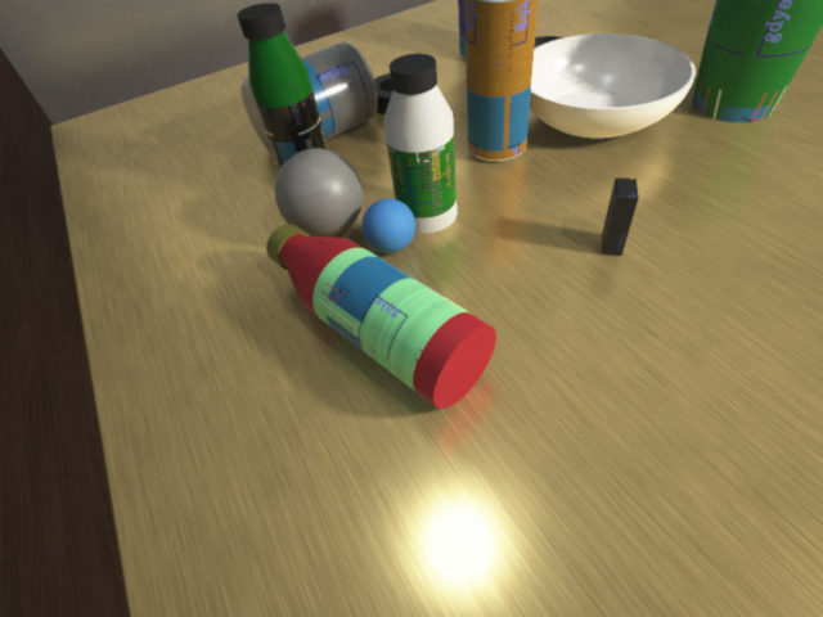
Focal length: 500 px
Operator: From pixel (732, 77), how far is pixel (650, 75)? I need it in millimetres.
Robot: Approximately 74 mm.
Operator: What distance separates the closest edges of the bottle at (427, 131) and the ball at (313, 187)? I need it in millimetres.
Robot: Approximately 23 mm.
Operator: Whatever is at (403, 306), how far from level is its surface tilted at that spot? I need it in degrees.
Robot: Approximately 9 deg.
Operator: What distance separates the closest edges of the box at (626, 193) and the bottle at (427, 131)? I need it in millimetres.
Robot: Approximately 111 mm.
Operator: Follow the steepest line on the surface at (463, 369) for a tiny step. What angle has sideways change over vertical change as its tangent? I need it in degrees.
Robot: Approximately 0 deg.
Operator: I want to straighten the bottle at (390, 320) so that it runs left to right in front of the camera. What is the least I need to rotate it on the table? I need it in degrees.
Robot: Approximately 44 deg.
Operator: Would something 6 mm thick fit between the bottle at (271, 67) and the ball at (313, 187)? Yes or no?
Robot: Yes.
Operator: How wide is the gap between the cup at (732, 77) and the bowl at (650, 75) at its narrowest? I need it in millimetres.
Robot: Approximately 14 mm.
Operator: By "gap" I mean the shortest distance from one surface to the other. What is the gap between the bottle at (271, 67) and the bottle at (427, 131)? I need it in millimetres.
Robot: Approximately 70 mm.
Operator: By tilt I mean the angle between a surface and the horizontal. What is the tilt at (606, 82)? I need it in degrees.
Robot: Approximately 37 deg.
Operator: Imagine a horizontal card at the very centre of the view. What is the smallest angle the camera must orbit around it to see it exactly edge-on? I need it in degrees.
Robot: Approximately 48 deg.
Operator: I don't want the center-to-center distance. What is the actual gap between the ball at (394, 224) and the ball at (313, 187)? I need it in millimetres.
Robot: Approximately 8 mm.
